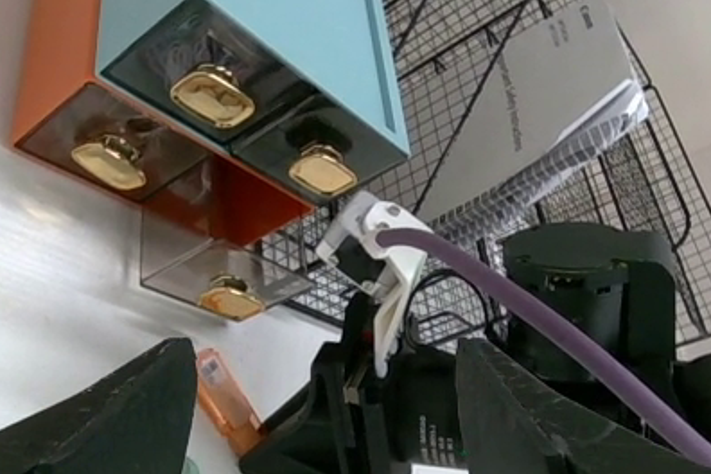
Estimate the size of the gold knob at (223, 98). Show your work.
Actual span ≈ 3.6 cm
Edges: (185, 77), (252, 115)
Span in pixels = √((252 − 185)² + (115 − 77)²) = 77 px
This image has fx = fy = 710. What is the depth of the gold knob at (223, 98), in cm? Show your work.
Distance from the camera = focal length × actual span / span in pixels = 710 × 3.6 / 77 = 33.2 cm
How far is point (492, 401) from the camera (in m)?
0.110
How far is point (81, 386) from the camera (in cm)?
34.7
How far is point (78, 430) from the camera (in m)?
0.094
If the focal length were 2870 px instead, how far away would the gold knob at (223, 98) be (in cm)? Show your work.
Distance from the camera = focal length × actual span / span in pixels = 2870 × 3.6 / 77 = 134.2 cm
